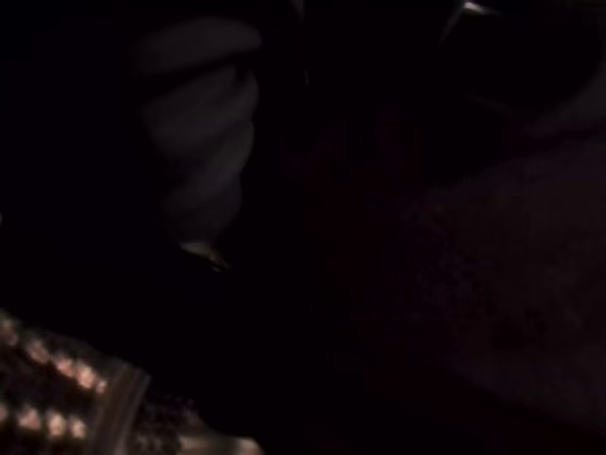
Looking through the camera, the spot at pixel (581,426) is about 0.076 m away.
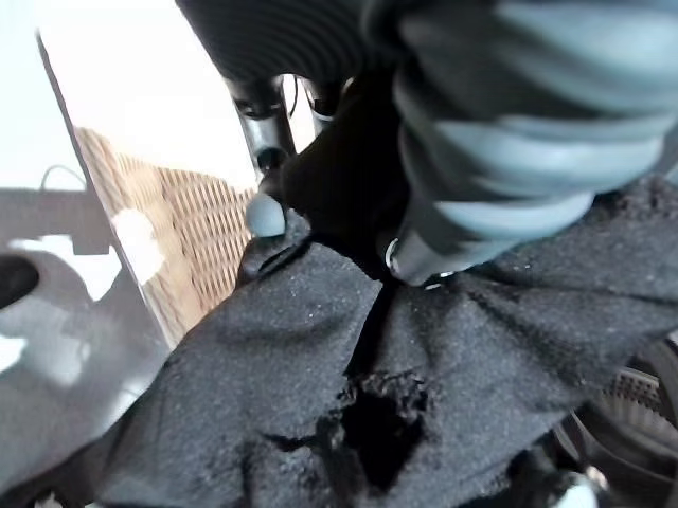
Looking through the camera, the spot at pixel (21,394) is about 0.479 m away.
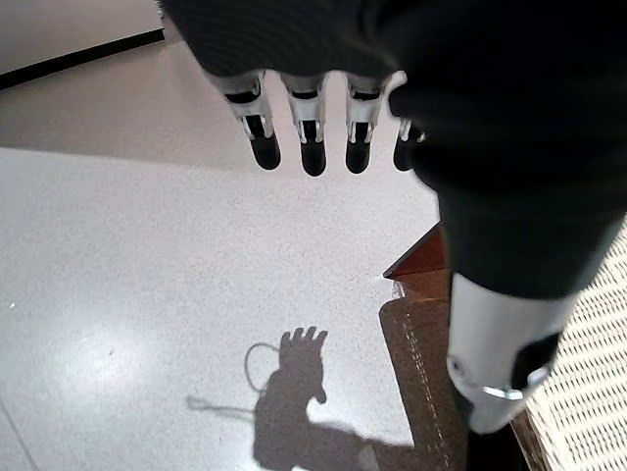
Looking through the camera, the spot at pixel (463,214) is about 0.065 m away.
